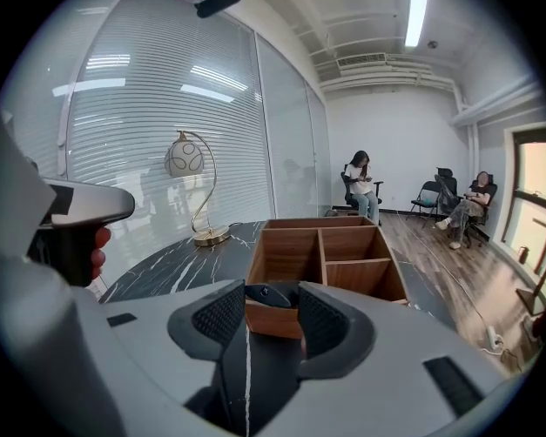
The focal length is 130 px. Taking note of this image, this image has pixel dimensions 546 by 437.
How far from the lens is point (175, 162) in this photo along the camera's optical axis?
309mm

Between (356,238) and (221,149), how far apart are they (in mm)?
736

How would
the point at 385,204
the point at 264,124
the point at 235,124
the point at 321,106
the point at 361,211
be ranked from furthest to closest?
the point at 385,204
the point at 321,106
the point at 361,211
the point at 264,124
the point at 235,124

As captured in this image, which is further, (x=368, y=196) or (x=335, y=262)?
(x=368, y=196)

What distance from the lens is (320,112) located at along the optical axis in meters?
2.016

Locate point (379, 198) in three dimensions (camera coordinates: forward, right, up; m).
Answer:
(1.749, 1.692, 0.310)

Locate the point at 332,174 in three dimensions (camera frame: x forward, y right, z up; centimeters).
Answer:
(271.1, 132.4, 98.3)

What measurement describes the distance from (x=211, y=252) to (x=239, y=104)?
887 mm

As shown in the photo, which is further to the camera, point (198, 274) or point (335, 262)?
point (198, 274)

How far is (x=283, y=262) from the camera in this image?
225 mm

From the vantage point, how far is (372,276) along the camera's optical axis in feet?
0.463

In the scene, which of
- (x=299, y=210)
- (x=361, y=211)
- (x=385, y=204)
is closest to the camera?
(x=299, y=210)

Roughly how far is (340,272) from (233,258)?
273 mm

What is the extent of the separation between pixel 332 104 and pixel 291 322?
11.795ft

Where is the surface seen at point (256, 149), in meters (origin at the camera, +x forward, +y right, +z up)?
(0.845, -0.115, 0.480)

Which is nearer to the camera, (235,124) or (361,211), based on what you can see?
(235,124)

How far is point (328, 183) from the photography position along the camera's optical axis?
2.492 meters

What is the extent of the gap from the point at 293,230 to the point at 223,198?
0.587m

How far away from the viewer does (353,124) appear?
7.066ft

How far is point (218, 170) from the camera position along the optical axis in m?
0.640

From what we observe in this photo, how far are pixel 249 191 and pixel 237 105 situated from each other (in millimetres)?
566

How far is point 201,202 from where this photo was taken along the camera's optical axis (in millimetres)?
587

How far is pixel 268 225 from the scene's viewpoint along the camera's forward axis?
0.247 metres
